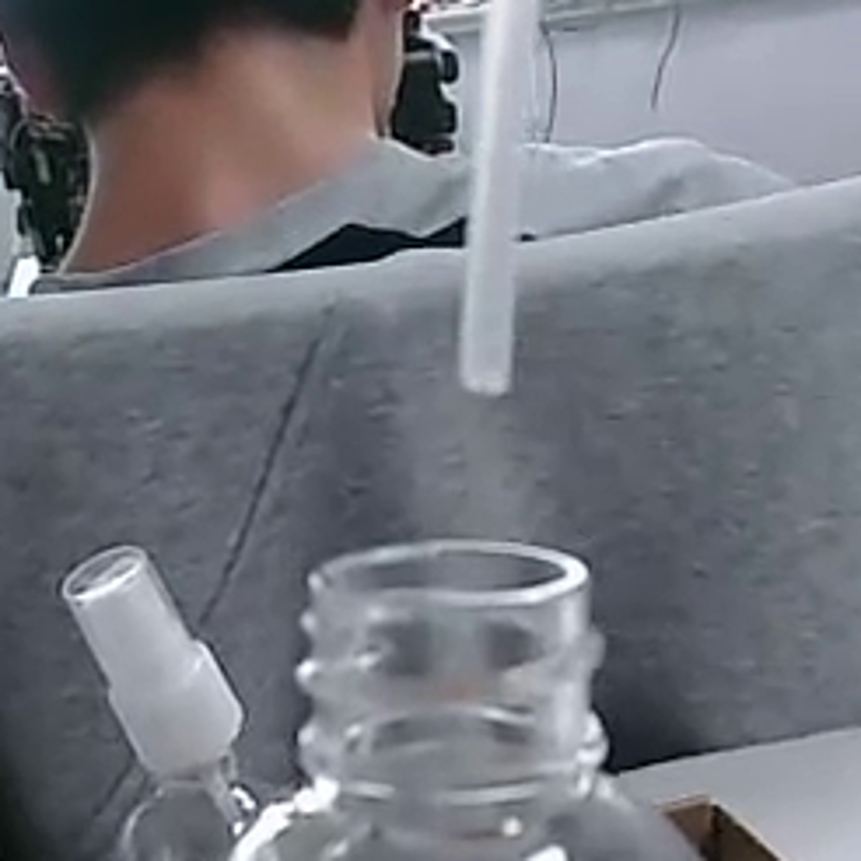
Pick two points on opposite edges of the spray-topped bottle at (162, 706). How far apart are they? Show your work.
Actual span ≈ 2.3 cm
Edge pixels: (116, 716), (233, 693)
Span in the image = sqrt((233 - 116)^2 + (716 - 693)^2) = 119 px
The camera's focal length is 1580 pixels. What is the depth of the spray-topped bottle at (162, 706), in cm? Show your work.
Distance = focal length * actual span / span in the image = 1580 * 2.3 / 119 = 30.5 cm
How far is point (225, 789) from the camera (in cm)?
32.0
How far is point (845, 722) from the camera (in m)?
0.520
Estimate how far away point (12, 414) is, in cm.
43.2
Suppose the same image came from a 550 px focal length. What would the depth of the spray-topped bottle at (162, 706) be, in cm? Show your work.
Distance = focal length * actual span / span in the image = 550 * 2.3 / 119 = 10.6 cm
